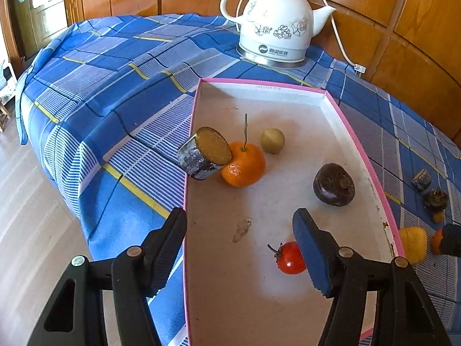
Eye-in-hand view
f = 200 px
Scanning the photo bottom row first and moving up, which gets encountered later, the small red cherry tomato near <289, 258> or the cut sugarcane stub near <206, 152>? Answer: The cut sugarcane stub
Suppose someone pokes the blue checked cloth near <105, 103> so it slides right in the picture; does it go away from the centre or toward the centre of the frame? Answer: Toward the centre
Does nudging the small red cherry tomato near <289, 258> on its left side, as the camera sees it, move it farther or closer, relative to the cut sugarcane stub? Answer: Farther
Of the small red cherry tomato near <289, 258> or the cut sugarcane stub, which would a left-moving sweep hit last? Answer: The cut sugarcane stub
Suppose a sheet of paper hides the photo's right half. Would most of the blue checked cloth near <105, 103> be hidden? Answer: No
